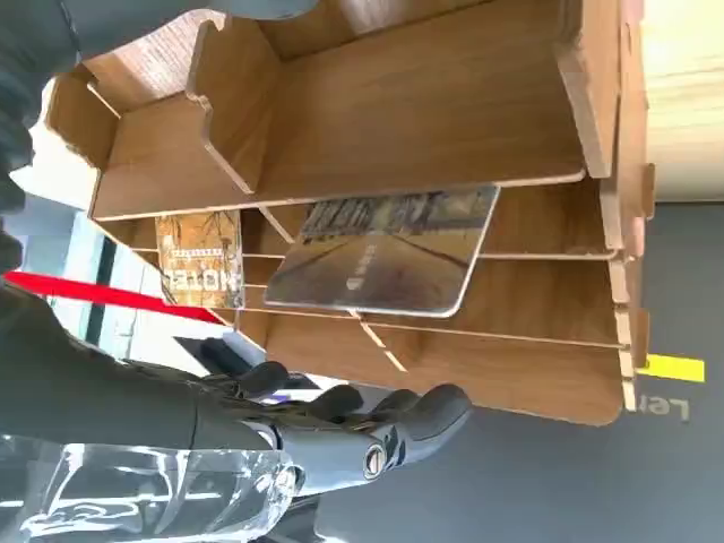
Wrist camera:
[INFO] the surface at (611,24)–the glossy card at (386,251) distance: 6.8cm.
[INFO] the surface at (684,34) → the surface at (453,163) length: 12.1cm.
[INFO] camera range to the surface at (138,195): 19.8cm.
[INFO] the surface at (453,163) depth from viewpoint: 12.4cm.
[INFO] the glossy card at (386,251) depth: 11.9cm.
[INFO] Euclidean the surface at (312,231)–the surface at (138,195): 9.9cm.
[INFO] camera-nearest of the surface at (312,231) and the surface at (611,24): The surface at (611,24).
